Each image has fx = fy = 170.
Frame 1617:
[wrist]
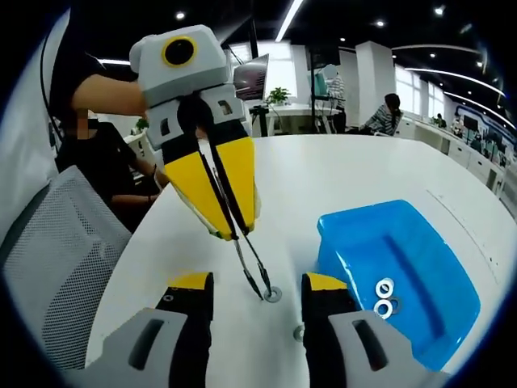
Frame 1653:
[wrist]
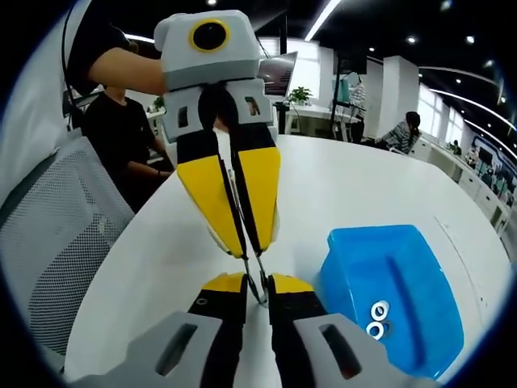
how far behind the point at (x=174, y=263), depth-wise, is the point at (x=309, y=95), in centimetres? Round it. approximately 255 centimetres
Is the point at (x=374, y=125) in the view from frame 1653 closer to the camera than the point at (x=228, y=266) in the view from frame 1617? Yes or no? no
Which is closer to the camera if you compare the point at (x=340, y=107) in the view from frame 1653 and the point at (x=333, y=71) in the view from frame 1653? the point at (x=333, y=71) in the view from frame 1653
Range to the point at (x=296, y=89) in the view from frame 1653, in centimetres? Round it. approximately 258 centimetres
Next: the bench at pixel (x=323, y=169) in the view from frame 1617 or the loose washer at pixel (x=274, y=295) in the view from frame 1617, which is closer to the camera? the loose washer
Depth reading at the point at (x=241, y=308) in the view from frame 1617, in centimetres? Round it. approximately 13 centimetres
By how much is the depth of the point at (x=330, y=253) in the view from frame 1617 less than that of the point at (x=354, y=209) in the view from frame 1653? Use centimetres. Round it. 12 centimetres
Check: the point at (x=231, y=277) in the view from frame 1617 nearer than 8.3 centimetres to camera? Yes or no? no
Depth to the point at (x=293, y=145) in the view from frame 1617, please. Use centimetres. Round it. approximately 50 centimetres
